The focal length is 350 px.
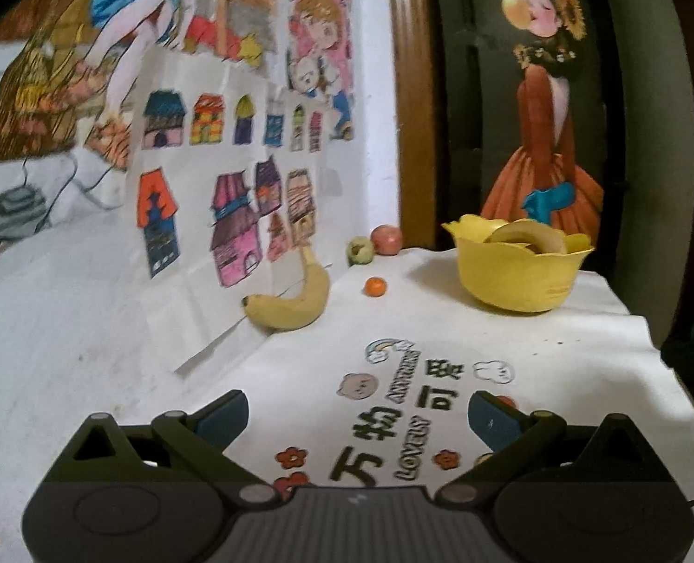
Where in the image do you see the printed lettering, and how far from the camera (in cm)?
(393, 429), 24.0 cm

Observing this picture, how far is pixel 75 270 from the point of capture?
0.555ft

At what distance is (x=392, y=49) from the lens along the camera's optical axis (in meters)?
0.611

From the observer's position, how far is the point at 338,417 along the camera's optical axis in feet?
0.839

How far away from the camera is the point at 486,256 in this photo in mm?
381

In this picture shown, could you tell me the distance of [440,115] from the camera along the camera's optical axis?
0.812 metres

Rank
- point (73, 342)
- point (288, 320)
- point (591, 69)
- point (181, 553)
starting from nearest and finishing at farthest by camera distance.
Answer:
1. point (181, 553)
2. point (73, 342)
3. point (288, 320)
4. point (591, 69)

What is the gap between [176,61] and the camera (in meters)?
0.212

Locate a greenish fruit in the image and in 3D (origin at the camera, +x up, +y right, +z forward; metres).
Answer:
[359,250], at (0.056, 0.022, 0.623)

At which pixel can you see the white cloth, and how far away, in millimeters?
(565, 359), 307 millimeters

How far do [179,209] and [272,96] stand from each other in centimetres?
19.1

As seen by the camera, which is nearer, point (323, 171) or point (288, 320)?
point (288, 320)

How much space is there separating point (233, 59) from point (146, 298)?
24.3 centimetres

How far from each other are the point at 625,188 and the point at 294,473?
1485 mm

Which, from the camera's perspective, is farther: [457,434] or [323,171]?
[323,171]

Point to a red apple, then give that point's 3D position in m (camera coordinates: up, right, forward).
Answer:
(387, 239), at (0.083, 0.078, 0.670)

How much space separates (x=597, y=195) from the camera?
3.264ft

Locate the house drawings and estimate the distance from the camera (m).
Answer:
[225, 206], 0.312 m

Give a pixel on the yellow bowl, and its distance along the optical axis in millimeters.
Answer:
(518, 281), 371 millimeters

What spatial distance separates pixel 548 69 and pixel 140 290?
120.9 cm

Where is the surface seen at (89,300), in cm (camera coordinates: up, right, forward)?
(-0.9, -17.1, 18.1)

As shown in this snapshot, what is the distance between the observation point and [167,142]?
0.754ft

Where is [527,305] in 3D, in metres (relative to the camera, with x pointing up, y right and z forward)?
(-0.027, 0.224, 0.386)
